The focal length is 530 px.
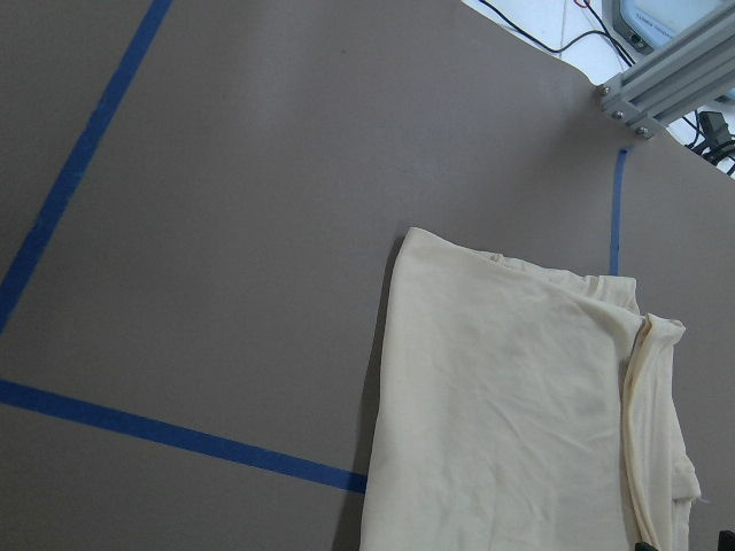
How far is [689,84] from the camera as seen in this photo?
1.498ft

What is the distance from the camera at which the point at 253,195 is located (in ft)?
1.079

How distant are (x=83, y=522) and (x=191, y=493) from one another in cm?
4.9

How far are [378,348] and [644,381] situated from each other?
24.4cm

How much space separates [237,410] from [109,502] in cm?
7.3

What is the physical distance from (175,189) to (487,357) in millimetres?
231

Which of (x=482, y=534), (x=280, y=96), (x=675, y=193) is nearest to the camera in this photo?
(x=482, y=534)

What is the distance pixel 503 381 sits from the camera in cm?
37.3

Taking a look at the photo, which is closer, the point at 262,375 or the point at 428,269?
the point at 262,375

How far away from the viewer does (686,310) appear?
0.485 m

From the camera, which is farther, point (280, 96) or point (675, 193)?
point (675, 193)

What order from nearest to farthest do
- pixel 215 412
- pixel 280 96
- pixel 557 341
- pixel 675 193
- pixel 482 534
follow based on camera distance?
pixel 215 412 < pixel 482 534 < pixel 280 96 < pixel 557 341 < pixel 675 193

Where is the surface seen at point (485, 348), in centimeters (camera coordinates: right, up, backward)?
(8.2, -4.9, -37.4)

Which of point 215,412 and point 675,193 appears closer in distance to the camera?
point 215,412

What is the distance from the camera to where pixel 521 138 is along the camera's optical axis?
1.474 ft

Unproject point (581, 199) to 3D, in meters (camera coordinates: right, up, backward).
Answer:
(0.185, 0.069, -0.463)

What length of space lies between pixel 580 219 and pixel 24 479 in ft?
1.388

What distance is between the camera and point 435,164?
0.400 metres

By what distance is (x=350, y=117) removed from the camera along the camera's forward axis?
377mm

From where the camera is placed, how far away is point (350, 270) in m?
0.344

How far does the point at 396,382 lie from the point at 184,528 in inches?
5.63

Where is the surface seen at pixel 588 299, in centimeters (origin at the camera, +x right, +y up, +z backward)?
(17.7, -1.6, -43.0)

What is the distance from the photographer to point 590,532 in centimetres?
36.9
